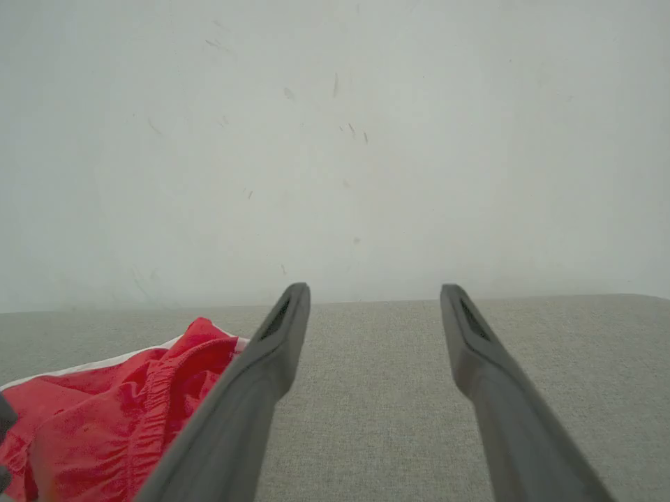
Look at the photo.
distance camera to point (627, 353) (inches): 11.3
less depth (point (440, 256) vs point (527, 37)): point (527, 37)
point (648, 119) depth from viewpoint (inches): 15.7
lens-to-point (551, 123) distance (inches): 16.6
